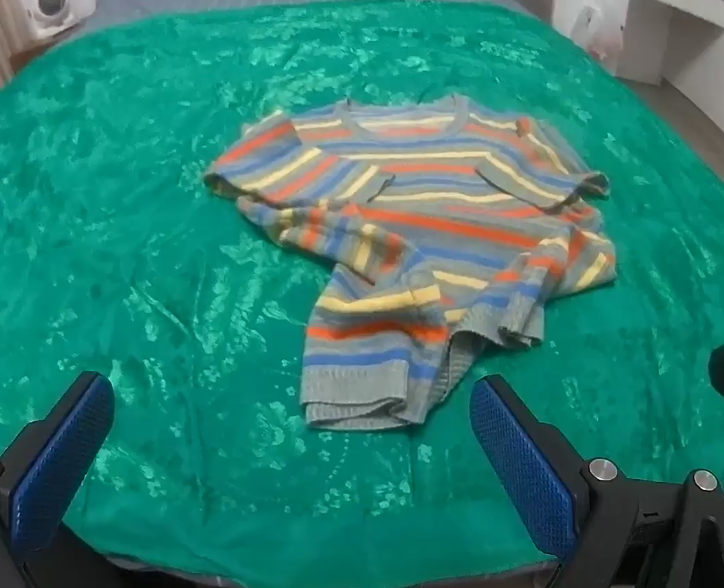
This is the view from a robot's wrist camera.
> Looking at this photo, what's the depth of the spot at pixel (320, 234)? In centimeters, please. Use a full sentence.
Seen from the camera, the spot at pixel (320, 234) lies at a depth of 34.5 centimeters.
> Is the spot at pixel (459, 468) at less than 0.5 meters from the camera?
Yep.
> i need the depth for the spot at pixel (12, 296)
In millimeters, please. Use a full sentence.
The range from the camera to the spot at pixel (12, 296) is 316 millimeters.
